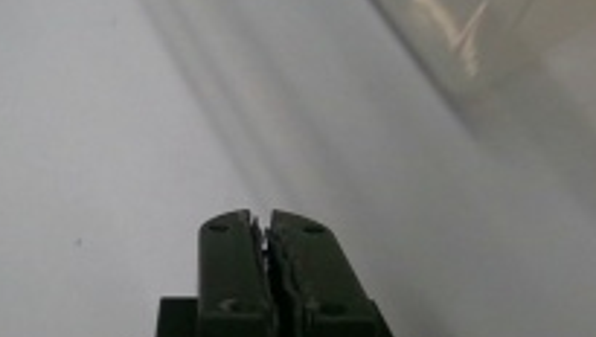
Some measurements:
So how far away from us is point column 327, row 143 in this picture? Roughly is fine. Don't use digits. Nineteen centimetres.
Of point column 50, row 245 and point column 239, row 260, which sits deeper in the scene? Point column 50, row 245.
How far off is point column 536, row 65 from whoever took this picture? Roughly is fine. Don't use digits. Twenty centimetres.
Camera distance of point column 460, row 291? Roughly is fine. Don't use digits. Eighteen centimetres.
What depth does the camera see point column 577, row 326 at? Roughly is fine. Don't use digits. Eighteen centimetres.
